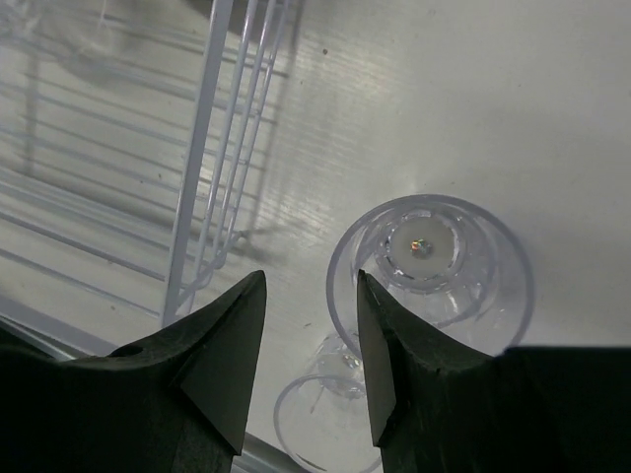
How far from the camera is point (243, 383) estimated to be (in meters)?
0.11

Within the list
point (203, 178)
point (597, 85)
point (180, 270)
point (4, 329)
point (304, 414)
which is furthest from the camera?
point (4, 329)

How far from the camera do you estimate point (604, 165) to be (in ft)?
0.70

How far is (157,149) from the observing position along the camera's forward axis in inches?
10.71

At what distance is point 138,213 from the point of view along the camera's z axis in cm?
28.6

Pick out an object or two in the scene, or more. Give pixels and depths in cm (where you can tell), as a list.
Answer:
- clear tumbler (434, 266)
- bench (444, 99): 22.4 cm

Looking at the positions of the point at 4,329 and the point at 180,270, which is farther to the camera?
the point at 4,329

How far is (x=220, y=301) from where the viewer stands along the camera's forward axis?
0.11 meters

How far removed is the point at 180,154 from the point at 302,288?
0.413 feet

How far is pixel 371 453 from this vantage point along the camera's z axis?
0.28 meters

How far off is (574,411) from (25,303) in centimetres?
41.3

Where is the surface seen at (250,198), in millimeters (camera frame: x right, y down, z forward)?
(-49, -25, 264)

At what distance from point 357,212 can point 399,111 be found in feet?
0.22

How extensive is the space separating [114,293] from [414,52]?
280mm

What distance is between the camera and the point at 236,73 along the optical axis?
24.4cm

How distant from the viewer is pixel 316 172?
9.86 inches

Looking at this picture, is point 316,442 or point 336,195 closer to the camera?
point 336,195

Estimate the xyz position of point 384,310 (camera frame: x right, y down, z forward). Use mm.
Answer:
(16, 20, 102)
